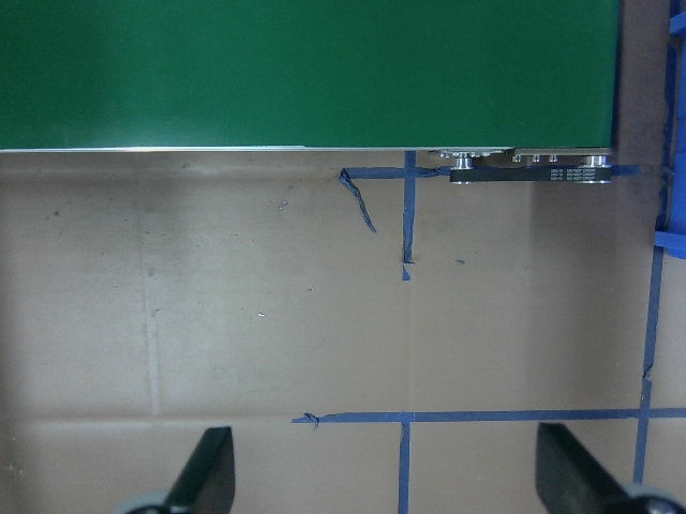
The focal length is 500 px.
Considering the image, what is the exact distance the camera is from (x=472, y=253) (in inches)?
18.59

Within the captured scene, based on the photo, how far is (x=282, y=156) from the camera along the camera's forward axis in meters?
0.458

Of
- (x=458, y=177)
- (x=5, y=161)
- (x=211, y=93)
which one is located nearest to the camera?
(x=211, y=93)

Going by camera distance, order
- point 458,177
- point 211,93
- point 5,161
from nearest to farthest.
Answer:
point 211,93, point 458,177, point 5,161

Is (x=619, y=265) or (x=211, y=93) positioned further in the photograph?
(x=619, y=265)

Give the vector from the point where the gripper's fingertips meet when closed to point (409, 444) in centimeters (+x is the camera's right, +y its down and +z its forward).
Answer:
(5.3, 13.0, 33.8)

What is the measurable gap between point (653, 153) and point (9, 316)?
627 millimetres

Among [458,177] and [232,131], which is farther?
[458,177]

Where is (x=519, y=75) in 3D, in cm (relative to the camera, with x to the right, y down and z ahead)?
(13.4, -14.0, 38.2)

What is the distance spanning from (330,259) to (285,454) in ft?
0.662

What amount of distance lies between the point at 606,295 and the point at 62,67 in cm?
51.0

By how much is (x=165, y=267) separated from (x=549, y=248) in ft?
1.192

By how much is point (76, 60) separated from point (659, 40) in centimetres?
49.5

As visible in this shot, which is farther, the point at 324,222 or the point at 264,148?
the point at 324,222

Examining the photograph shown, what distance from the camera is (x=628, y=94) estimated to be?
45.3 cm

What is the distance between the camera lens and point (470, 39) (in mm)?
379

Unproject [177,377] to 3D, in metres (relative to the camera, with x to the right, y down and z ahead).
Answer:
(-0.164, 0.117, 0.486)

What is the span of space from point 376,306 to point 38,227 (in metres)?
0.326

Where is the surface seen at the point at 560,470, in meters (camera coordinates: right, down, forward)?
(0.055, 0.055, 0.128)

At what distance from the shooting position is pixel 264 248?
47.0 cm

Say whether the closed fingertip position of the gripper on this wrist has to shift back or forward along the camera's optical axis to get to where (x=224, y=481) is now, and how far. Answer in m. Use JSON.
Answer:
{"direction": "back", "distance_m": 0.024}

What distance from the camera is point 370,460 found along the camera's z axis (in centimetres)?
50.0

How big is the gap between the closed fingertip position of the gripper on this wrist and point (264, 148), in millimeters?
278

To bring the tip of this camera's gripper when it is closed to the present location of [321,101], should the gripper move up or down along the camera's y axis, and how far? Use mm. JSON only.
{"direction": "up", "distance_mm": 178}

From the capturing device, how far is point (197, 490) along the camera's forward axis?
11.2 cm

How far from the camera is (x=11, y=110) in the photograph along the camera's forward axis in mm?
382

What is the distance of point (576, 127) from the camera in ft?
1.270
